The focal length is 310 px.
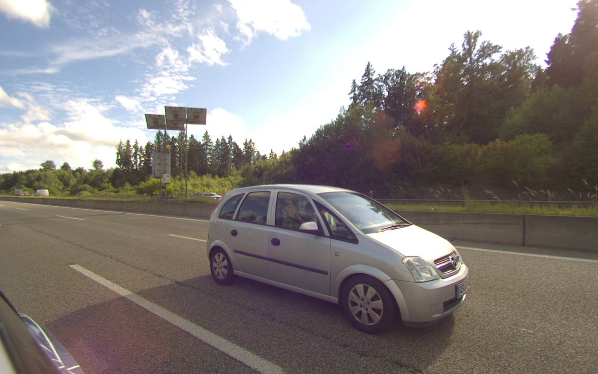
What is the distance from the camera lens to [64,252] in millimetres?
8002

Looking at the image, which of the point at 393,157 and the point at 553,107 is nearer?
the point at 393,157

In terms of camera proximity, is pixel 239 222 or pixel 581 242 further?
pixel 581 242

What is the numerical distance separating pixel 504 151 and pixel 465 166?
3552 mm

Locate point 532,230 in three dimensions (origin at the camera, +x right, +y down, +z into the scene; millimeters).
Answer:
(6245, 1130, 8162)

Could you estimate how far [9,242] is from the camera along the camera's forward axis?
9.59 metres

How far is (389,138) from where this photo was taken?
119ft

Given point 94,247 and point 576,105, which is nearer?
point 94,247

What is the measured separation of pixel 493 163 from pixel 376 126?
40.5 ft

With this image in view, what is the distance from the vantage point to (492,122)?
177 feet

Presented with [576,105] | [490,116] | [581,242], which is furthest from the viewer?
[490,116]

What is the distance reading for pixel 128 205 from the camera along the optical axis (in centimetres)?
2588

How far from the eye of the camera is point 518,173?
27426 mm

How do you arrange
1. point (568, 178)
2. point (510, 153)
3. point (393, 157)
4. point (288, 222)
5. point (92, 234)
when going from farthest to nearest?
point (393, 157)
point (510, 153)
point (568, 178)
point (92, 234)
point (288, 222)

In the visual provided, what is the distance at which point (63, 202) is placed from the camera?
39421 millimetres

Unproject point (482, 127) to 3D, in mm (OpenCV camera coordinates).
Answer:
(33922, -10255, 56052)

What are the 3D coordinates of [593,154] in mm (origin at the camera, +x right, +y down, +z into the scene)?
(23192, -2340, 24090)

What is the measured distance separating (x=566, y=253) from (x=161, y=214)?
2088 cm

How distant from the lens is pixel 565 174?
25.9 m

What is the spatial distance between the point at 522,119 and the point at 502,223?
46.3 m

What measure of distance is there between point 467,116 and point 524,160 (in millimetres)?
31502

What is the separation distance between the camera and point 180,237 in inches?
410

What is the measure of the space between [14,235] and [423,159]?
3399 centimetres
